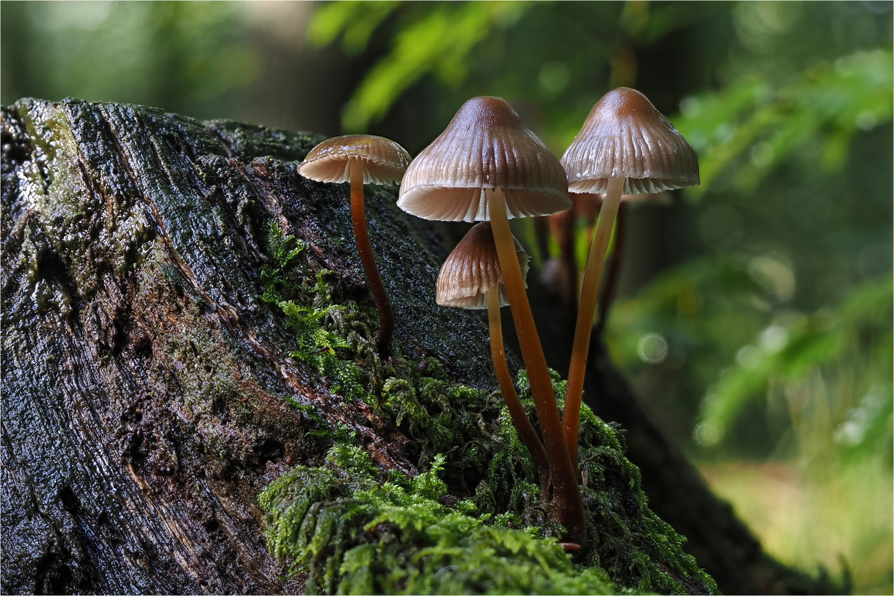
distance camera to the tall mushroom @ (497, 194) (cm) ... 13.1
dist the mushroom stem @ (538, 376) to the tall mushroom @ (497, 194) (cm) ... 3.4
Distance (pixel (191, 499), pixel (232, 332)) (cm) ... 3.3
the mushroom stem @ (538, 376) z-depth (cm) ... 13.1
pixel (102, 302) camera distance (cm) ... 15.3
distance camera to pixel (191, 499) (cm) ... 13.9
depth at pixel (232, 332) (cm) ... 14.5
